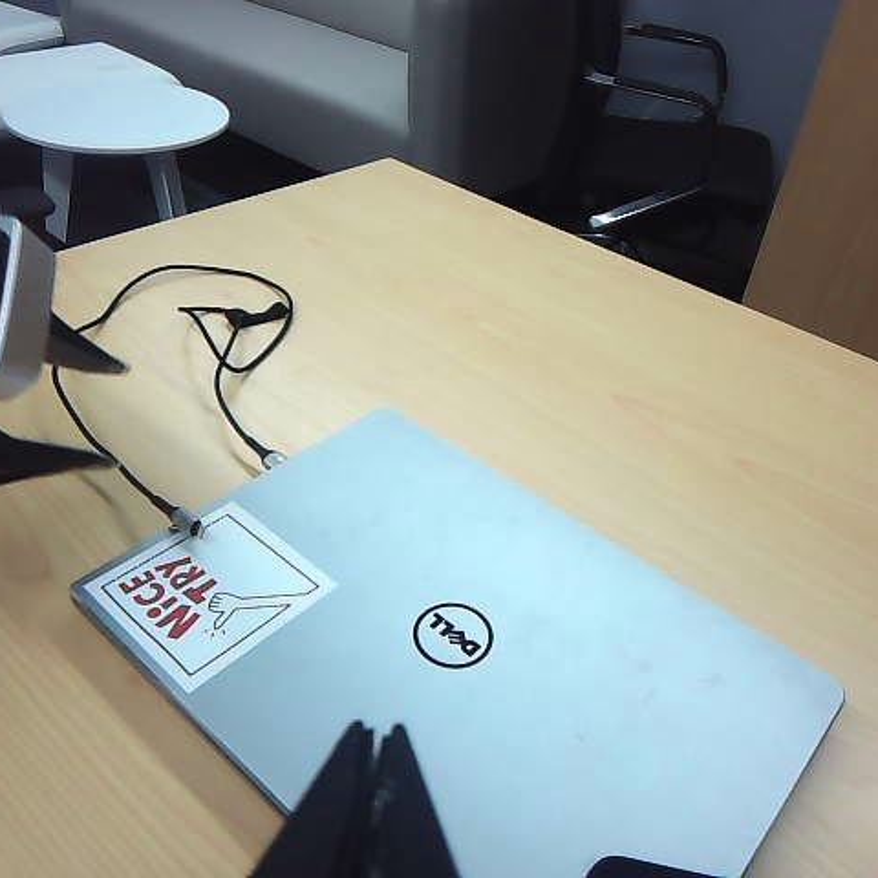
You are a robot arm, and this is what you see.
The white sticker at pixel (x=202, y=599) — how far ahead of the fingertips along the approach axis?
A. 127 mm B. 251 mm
B.
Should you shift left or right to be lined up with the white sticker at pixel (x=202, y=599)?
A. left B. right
A.
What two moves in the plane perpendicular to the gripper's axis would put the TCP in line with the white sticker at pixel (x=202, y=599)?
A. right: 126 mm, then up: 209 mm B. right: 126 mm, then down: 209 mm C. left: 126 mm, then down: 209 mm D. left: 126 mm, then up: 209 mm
C.
